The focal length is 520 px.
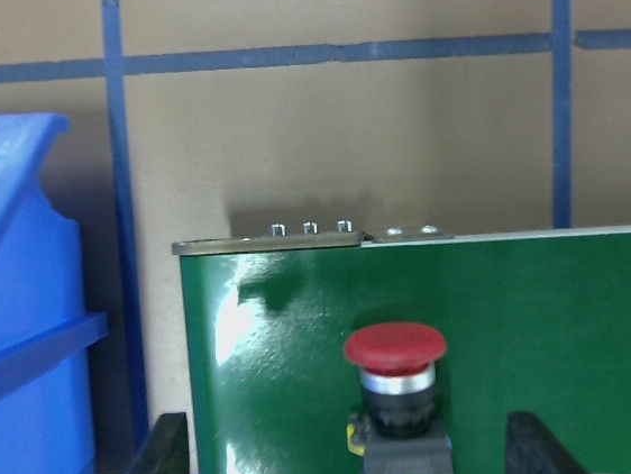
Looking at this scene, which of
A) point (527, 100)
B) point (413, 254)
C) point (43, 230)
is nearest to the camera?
point (413, 254)

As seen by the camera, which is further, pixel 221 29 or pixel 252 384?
pixel 221 29

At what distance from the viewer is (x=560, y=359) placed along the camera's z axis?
0.220 m

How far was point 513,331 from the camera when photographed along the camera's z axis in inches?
8.66

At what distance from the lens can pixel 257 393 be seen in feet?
0.741

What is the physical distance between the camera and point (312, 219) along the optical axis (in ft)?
0.945

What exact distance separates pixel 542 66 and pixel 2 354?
0.290 meters

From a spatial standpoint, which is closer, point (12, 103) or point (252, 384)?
point (252, 384)

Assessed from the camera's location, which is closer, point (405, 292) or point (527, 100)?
point (405, 292)

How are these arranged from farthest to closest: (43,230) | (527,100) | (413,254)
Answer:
(527,100) → (43,230) → (413,254)

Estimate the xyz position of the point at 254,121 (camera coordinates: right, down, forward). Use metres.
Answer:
(-0.034, -0.063, 0.285)

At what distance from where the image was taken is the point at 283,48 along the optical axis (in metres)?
0.281

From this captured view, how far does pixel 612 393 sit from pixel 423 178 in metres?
0.135

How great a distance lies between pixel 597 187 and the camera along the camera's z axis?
0.281 metres

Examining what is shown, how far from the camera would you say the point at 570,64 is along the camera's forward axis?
0.277m

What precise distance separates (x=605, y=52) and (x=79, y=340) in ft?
1.019

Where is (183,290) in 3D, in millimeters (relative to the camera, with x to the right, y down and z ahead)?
(-57, 23, 223)

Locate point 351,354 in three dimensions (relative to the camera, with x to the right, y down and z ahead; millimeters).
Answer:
(15, 49, 219)

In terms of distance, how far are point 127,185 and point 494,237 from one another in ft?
0.642

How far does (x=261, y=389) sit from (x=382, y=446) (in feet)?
0.185

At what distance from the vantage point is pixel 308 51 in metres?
0.281

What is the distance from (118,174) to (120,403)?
132 mm

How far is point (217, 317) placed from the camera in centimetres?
22.3
